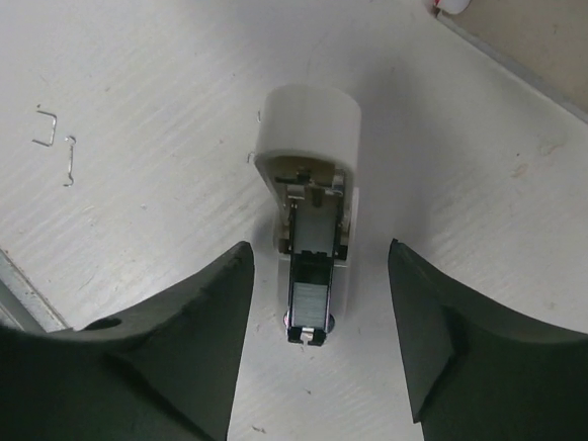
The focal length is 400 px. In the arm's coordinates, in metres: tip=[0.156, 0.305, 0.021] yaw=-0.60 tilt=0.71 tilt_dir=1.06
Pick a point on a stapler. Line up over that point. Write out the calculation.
Stapler: at (309, 211)
Spot straight below the gripper: (321, 250)
Gap right in the image ≈ -0.003 m
Gap up in the image ≈ 0.019 m
Image right, in the arm's axes = (cos(yaw), sin(yaw)) = (cos(-0.60), sin(-0.60)) = (0.825, -0.565)
Image up, in the arm's axes = (-sin(yaw), cos(yaw)) = (0.565, 0.825)
Move = gap right × image right + gap up × image up = -0.003 × (0.825, -0.565) + 0.019 × (0.565, 0.825) = (0.008, 0.017) m
Target = tip + move = (0.156, 0.305) + (0.008, 0.017) = (0.164, 0.322) m
Length of the move = √(0.008² + 0.017²) = 0.019 m
Lined up before the move (within 0.02 m)? 0.019 < 0.02, so yes
